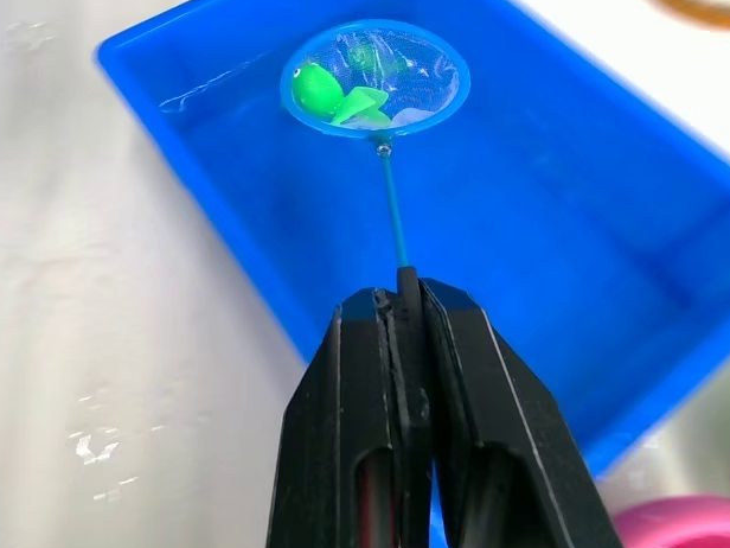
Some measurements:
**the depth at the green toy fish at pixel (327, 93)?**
Depth: 7.3 in.

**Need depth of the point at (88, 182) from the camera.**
I'd estimate 10.7 in.

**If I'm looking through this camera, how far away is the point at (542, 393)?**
Looks like 2.4 in.

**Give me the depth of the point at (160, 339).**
It's about 9.2 in away.

